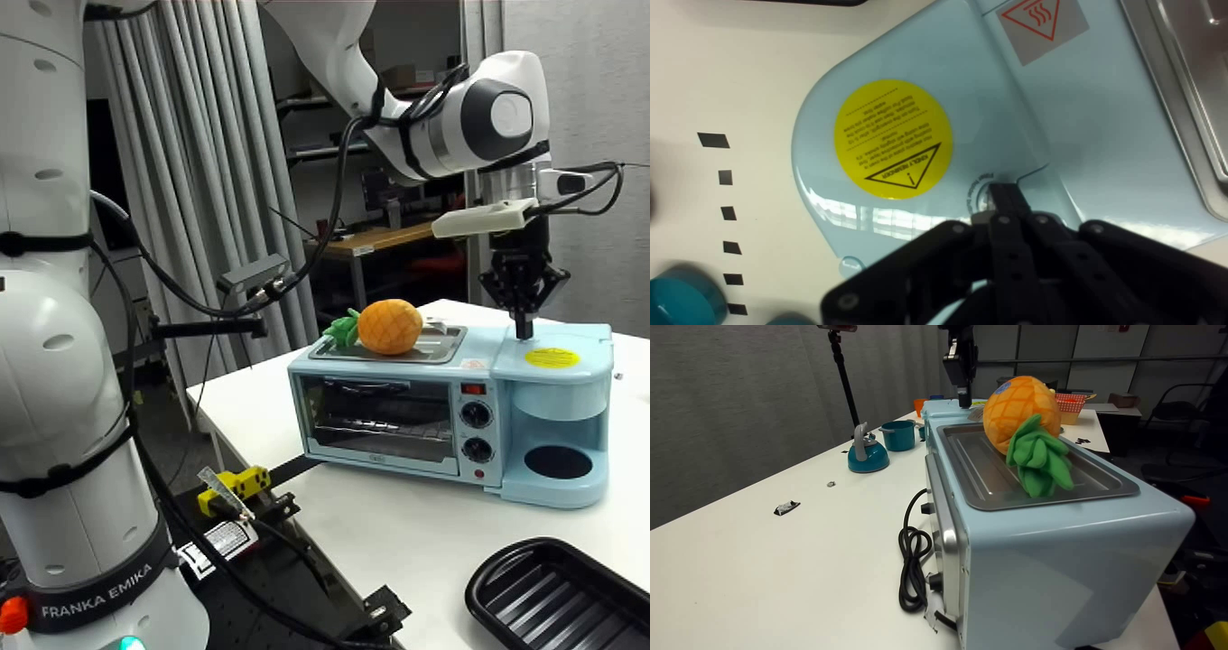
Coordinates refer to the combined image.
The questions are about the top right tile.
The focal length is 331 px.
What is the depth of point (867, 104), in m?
0.18
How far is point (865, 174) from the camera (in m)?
0.19
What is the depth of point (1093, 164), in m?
0.17
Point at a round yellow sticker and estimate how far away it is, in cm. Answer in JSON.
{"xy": [893, 138], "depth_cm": 18.1}
